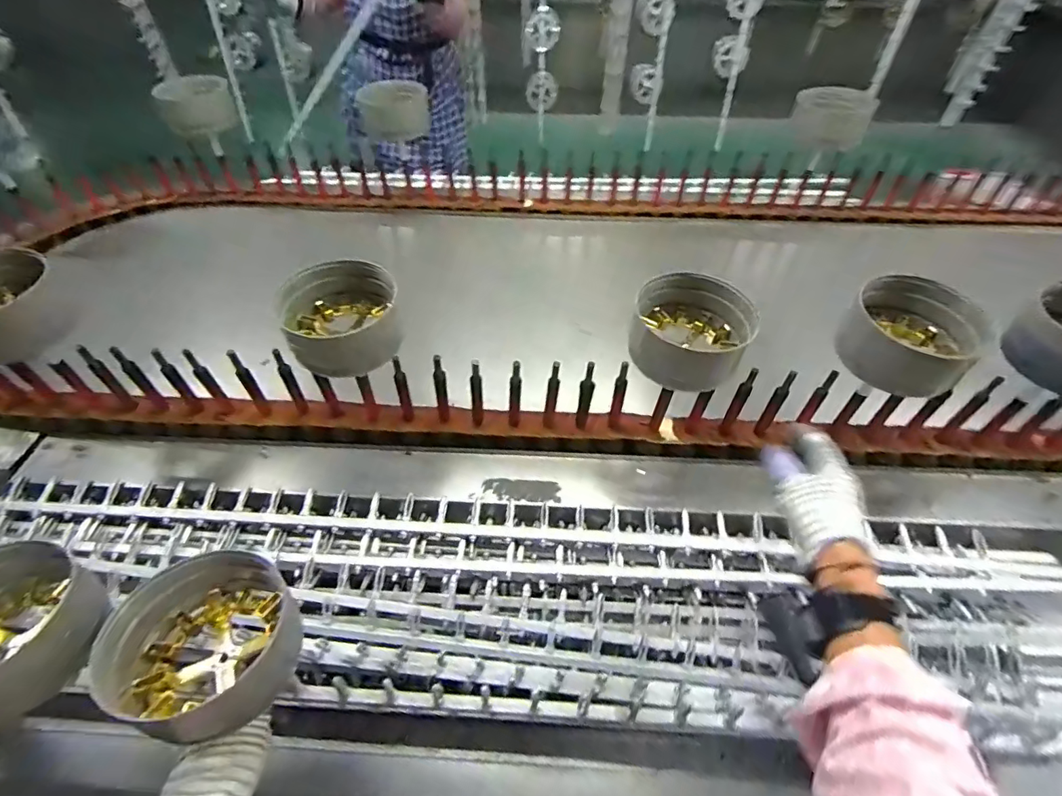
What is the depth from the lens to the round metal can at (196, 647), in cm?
43.5
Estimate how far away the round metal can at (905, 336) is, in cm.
59.8
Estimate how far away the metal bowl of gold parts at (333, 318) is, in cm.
61.4
